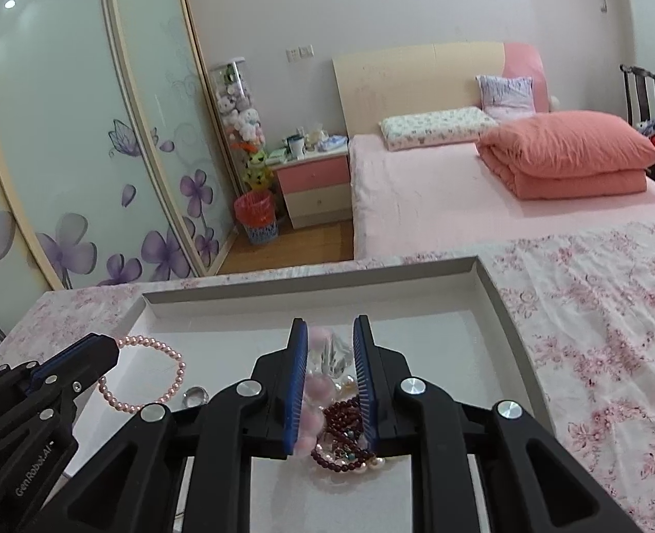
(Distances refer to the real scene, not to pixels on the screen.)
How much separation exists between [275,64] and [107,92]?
3.866 feet

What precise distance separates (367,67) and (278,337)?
199.3 cm

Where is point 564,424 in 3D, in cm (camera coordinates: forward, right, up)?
(13.5, 14.3, -9.9)

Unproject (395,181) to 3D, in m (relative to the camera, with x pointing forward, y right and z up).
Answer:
(1.272, 0.286, 0.354)

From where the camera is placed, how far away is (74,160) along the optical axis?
87.0cm

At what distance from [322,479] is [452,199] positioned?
1064mm

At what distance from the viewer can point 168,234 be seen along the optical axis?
4.831ft

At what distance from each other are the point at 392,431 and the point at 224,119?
2.145 m

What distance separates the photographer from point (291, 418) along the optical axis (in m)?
0.073

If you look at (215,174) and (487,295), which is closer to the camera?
(487,295)

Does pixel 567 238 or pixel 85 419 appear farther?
pixel 567 238

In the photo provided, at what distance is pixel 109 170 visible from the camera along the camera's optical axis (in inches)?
42.19

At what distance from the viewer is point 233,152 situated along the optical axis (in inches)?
77.78

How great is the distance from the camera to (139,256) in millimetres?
1247

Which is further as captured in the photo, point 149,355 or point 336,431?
point 149,355

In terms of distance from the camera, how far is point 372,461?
150mm

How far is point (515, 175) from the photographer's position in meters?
0.973

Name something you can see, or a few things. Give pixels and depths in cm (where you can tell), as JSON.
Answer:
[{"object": "pearl bracelet", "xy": [181, 366]}, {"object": "small silver ring", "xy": [195, 395]}, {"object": "tray", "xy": [435, 350], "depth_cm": 21.3}]
